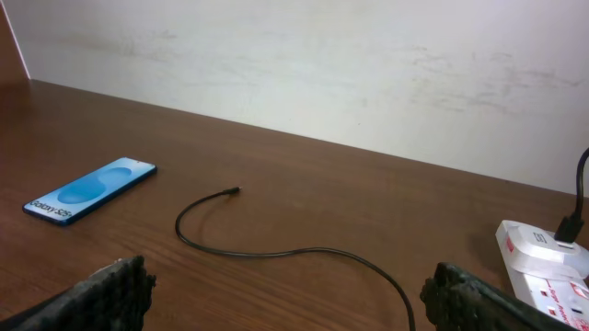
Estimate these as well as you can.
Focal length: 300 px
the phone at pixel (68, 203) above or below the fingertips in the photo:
above
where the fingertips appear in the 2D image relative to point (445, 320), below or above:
above
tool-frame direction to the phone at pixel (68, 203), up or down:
down
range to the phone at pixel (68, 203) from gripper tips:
41.2 centimetres
